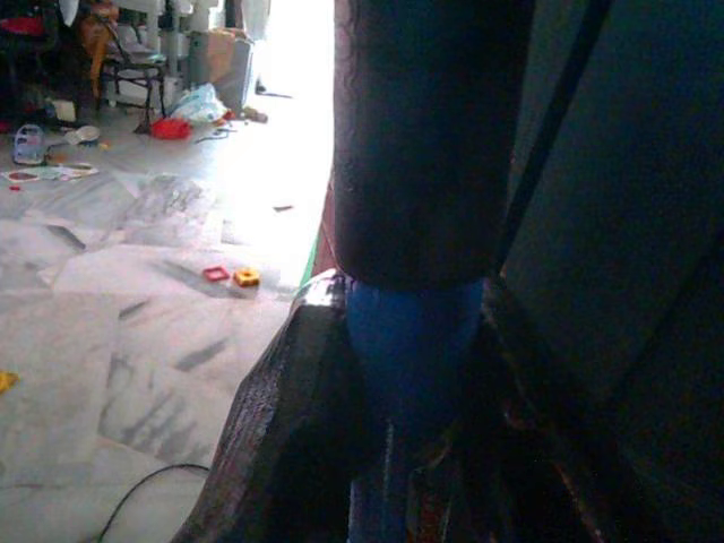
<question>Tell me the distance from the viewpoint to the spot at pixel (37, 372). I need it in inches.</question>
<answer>40.7</answer>
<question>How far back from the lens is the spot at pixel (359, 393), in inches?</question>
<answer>2.7</answer>
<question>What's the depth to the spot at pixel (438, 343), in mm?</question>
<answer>64</answer>
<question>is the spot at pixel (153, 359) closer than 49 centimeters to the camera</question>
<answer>No.</answer>
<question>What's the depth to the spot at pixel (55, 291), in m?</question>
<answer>1.276</answer>
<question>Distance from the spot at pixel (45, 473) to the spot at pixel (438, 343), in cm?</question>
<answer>105.9</answer>
